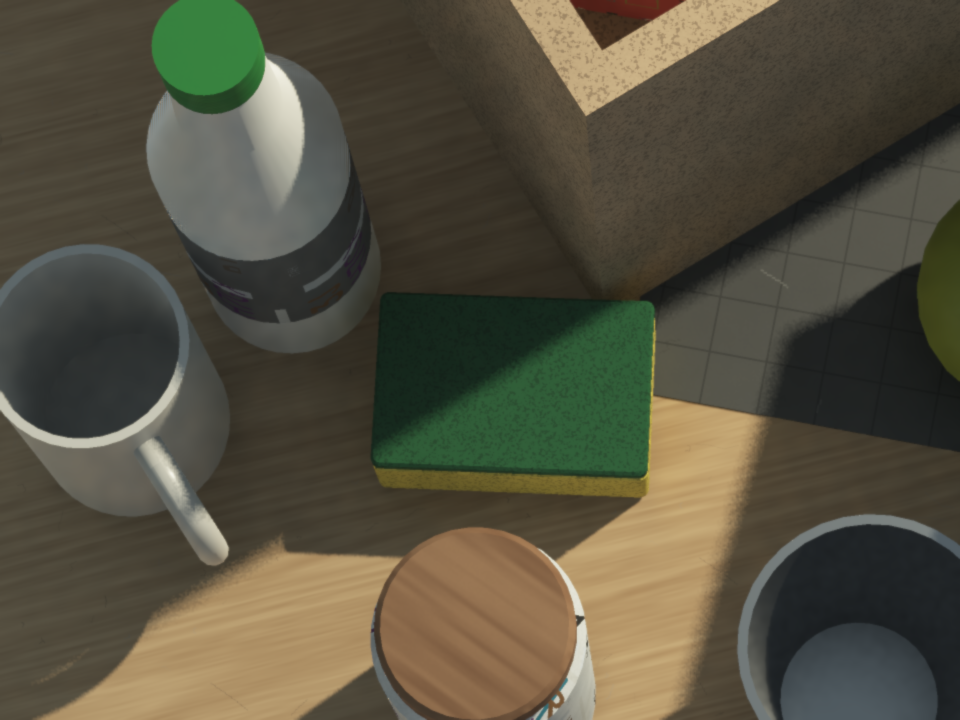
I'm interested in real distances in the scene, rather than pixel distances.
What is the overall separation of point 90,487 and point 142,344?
7.0 centimetres

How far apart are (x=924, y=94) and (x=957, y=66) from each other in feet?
0.05

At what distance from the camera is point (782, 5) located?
3.386ft

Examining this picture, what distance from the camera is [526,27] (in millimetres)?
1031

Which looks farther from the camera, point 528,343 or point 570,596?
point 528,343

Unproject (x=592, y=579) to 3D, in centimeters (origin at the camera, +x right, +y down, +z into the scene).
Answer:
(3.7, 7.3, 121.2)

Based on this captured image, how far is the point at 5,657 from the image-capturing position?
1217mm

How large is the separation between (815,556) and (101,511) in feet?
0.82

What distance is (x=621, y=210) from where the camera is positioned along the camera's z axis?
1127mm

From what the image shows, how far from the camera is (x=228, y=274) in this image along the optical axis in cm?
114.7

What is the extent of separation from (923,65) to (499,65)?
0.474 ft

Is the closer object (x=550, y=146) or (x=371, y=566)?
(x=550, y=146)

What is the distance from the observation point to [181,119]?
3.459 feet

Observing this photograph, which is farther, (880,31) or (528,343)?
(528,343)

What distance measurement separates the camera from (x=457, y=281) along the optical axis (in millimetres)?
1240

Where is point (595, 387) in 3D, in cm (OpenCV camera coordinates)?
(3.7, 0.9, 119.0)

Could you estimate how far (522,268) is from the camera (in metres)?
1.24
